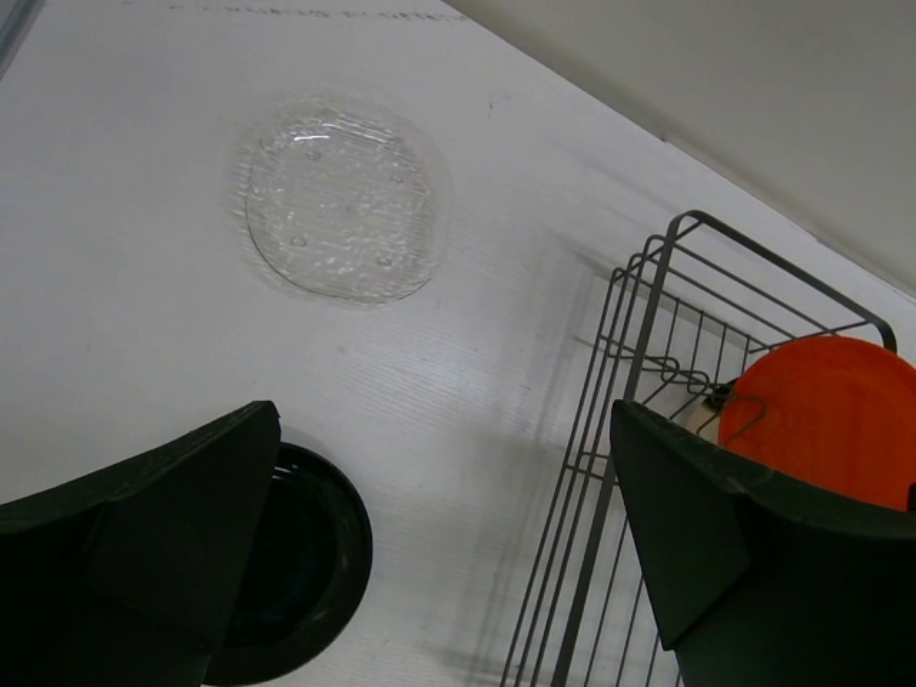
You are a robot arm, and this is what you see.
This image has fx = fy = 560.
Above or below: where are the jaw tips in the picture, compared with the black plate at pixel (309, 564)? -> above
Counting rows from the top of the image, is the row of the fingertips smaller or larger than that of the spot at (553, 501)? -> smaller
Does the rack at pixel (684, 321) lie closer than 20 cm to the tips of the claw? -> no
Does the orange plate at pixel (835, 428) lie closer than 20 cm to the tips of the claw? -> no
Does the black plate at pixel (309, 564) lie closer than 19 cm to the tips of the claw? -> no
